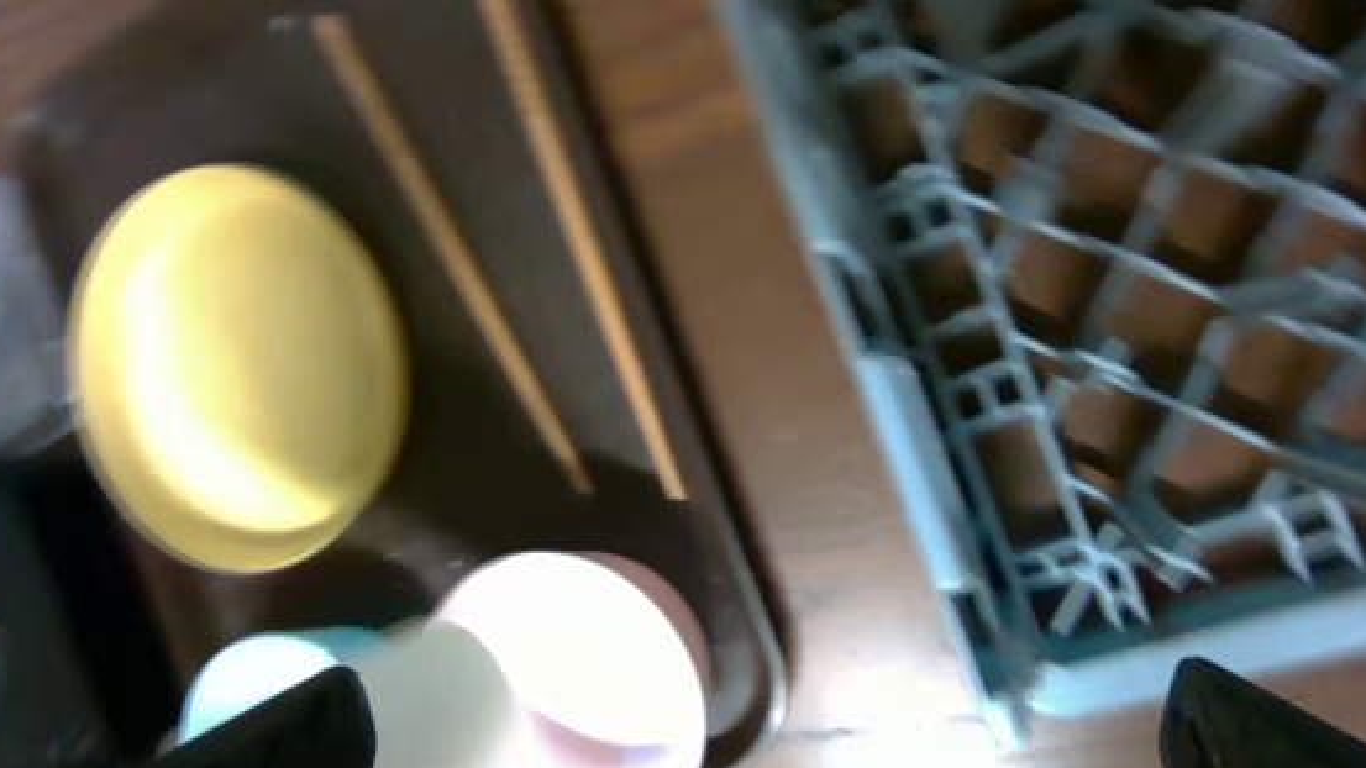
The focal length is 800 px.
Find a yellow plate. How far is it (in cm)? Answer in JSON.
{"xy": [240, 366], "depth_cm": 38.3}
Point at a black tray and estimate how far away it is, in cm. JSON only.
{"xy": [211, 87], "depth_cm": 37.2}
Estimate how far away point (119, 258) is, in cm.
37.7
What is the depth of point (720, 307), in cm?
32.1
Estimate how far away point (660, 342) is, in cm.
32.5
